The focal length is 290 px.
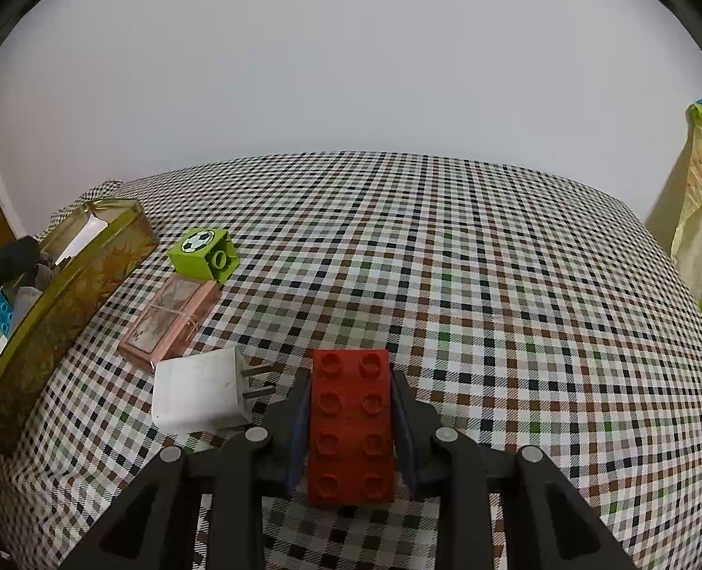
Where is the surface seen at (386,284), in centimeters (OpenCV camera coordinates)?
(2.3, -0.1, 18.9)

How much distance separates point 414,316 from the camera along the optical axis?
169mm

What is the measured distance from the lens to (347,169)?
332 mm

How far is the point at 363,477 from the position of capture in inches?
3.22

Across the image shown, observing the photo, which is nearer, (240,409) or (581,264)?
(240,409)

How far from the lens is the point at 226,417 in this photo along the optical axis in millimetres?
113

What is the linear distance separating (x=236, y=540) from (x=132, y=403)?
152mm

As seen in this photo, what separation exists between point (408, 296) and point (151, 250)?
0.247 meters

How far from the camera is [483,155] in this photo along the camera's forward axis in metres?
0.337

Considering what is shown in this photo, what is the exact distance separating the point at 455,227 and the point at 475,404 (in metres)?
0.153

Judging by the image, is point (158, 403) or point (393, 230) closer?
point (158, 403)

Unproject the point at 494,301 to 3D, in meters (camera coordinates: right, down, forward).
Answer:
(0.094, 0.009, 0.173)

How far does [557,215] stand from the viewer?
0.826 ft

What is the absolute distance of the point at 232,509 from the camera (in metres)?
0.043

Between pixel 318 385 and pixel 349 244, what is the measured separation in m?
0.138

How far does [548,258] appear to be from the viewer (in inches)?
7.95

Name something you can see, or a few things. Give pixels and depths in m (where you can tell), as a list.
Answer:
- pink box (168,323): 0.157 m
- gold tin (62,304)
- checked cloth (486,286): 0.183 m
- red brick (351,427): 0.092 m
- green ball block (204,252): 0.180 m
- white plug (199,395): 0.117 m

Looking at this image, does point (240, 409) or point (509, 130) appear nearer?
point (240, 409)
